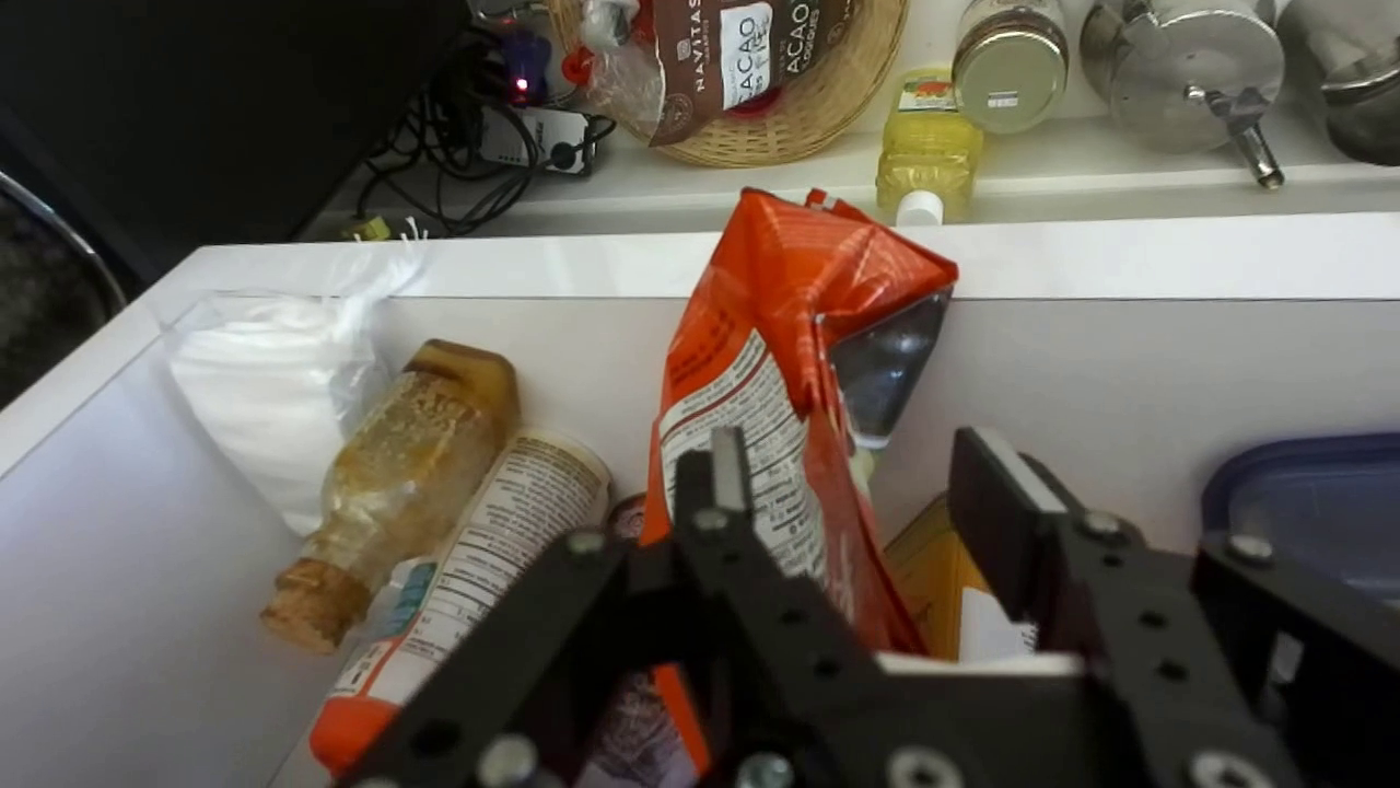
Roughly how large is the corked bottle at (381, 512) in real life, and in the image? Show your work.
Actual span ≈ 11.9 cm
Endpoints: (298, 643), (484, 351)
Span in pixels = sqrt((484 - 298)^2 + (643 - 351)^2) = 346 px
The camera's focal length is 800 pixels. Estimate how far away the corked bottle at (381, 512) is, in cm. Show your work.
Depth = focal length * actual span / span in pixels = 800 * 11.9 / 346 = 27.5 cm
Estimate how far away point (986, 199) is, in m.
0.619
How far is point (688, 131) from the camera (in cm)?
59.6
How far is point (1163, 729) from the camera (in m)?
0.077
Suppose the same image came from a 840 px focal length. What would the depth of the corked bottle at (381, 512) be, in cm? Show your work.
Depth = focal length * actual span / span in pixels = 840 * 11.9 / 346 = 28.9 cm
